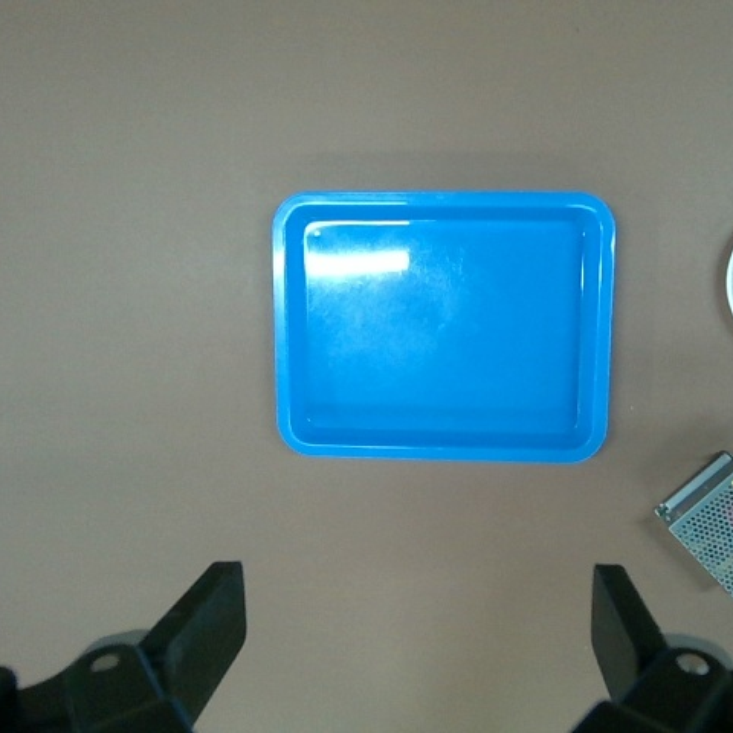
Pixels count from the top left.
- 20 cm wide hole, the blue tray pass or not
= No.
